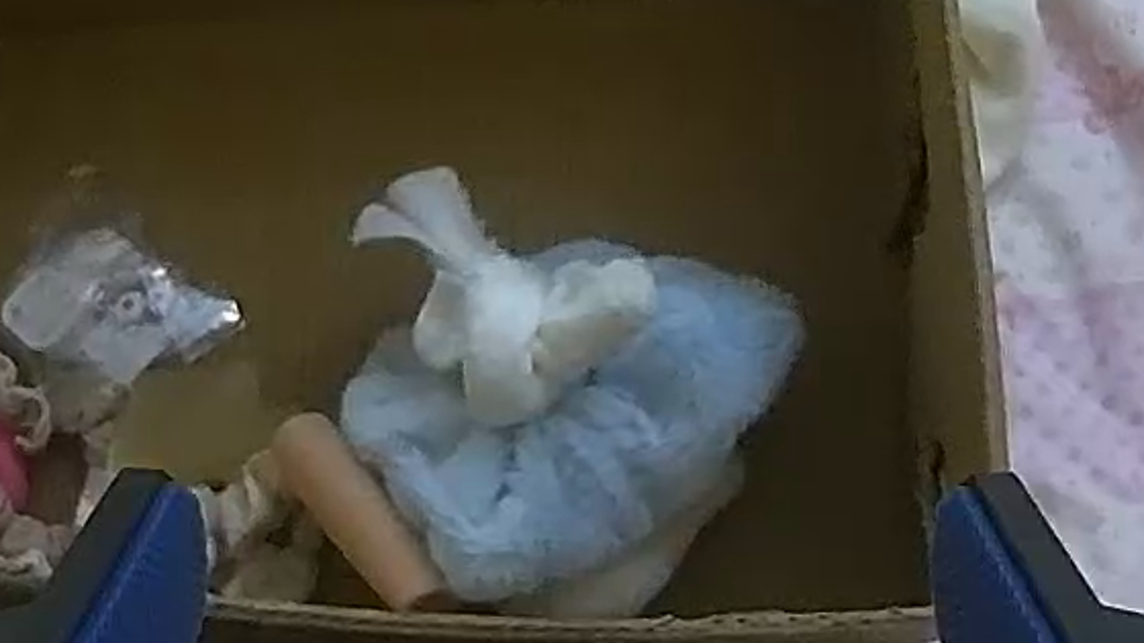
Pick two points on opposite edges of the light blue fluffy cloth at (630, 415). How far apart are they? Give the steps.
Actual size ≈ 8.5 cm
Endpoints: (383, 483), (789, 372)
Size in pixels = √((789 - 383)² + (483 - 372)²) = 421 px
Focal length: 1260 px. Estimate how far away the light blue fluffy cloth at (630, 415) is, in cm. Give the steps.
Depth = focal length · actual size / size in pixels = 1260 · 8.5 / 421 = 25.4 cm
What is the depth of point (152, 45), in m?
0.364
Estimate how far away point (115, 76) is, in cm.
36.1
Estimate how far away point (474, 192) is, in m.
0.327
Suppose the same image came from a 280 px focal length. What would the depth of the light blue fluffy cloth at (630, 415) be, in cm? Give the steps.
Depth = focal length · actual size / size in pixels = 280 · 8.5 / 421 = 5.7 cm
